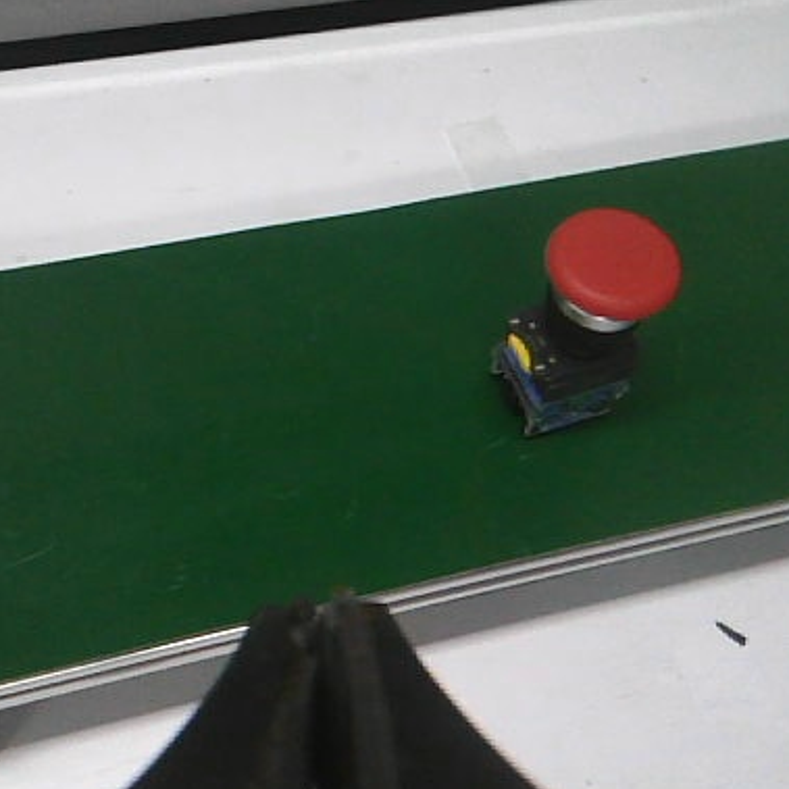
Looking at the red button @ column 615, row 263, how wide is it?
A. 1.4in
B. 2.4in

A.

